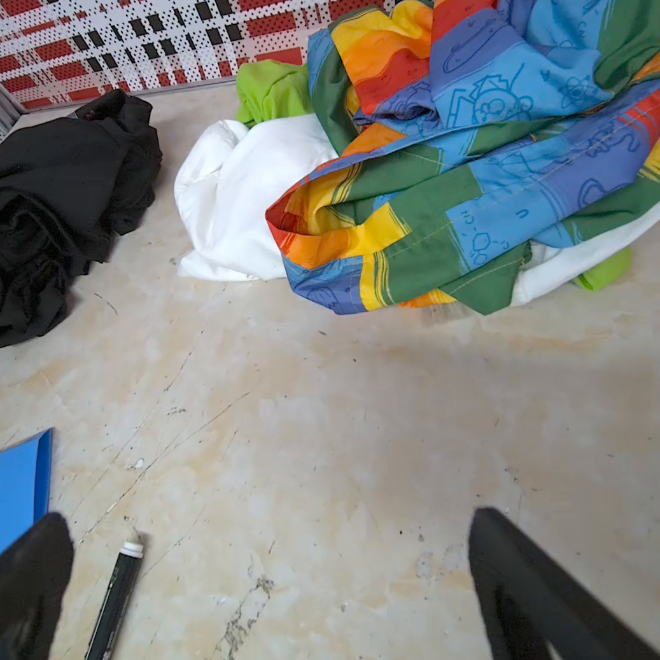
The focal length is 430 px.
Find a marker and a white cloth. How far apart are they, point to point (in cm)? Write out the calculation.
Marker: at (99, 652), depth ≈ 26.0 cm
White cloth: at (244, 165), depth ≈ 37.1 cm
Difference in the image plane ≈ 32.0 cm
Depth difference = 37.1 - 26.0 = 11.1 cm
Total distance = sqrt(difference in the image plane^2 + depth difference^2) = sqrt(32.0^2 + 11.1^2) = 33.9 cm
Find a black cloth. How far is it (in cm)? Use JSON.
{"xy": [57, 191], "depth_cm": 42.2}
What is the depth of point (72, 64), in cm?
69.2
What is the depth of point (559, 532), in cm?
23.0
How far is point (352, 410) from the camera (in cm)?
29.9
